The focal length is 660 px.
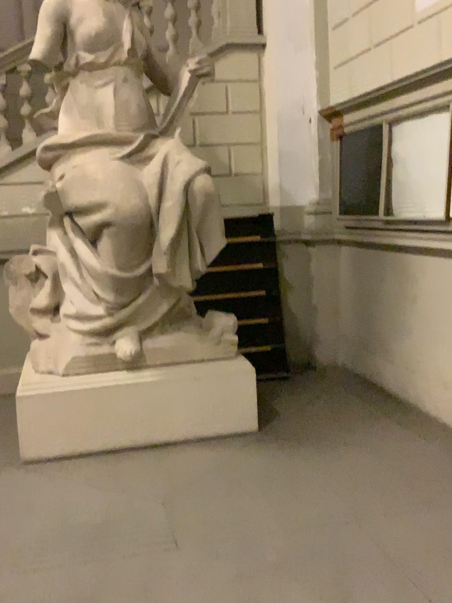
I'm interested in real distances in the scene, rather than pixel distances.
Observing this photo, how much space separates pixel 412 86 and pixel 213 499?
3.02 meters

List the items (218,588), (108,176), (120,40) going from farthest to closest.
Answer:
(120,40), (108,176), (218,588)

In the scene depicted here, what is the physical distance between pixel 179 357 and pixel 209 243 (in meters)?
0.84

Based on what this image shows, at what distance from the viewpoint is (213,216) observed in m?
4.21

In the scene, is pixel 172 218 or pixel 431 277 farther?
pixel 431 277

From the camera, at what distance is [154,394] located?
14.3 feet

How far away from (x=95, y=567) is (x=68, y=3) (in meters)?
3.50

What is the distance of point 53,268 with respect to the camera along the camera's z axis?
4.59 metres

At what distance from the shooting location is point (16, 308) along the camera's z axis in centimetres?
485

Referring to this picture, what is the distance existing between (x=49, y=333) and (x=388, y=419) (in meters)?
2.51

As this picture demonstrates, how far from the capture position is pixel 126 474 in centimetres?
405

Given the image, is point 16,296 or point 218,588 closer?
point 218,588

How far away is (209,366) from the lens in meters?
4.49

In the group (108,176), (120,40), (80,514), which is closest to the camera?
(80,514)

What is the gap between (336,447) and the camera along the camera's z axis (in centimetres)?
436

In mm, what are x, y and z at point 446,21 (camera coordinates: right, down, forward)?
(1392, -1759, 4075)

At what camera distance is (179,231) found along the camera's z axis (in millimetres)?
4139

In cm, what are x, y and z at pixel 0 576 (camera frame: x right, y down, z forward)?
(-100, 122, 297)

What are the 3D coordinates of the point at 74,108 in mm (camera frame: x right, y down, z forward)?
(-1030, -1310, 4361)

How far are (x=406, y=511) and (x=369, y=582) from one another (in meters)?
0.70

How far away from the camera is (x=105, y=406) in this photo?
4.30 meters

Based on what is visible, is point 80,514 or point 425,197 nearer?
point 80,514

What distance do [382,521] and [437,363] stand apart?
1.60 m
